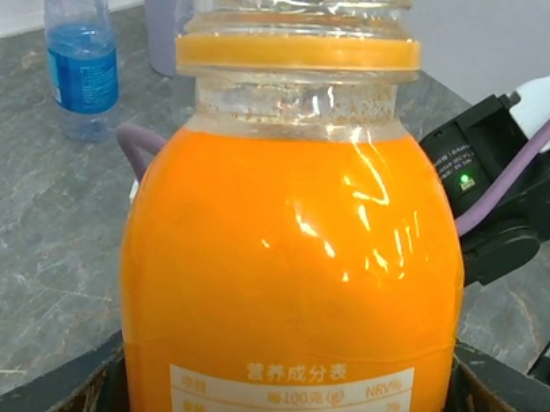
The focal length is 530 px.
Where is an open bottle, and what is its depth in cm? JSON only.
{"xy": [291, 331], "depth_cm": 7.6}
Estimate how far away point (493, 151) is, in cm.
27.8
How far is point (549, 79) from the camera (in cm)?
27.7
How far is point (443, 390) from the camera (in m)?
0.09
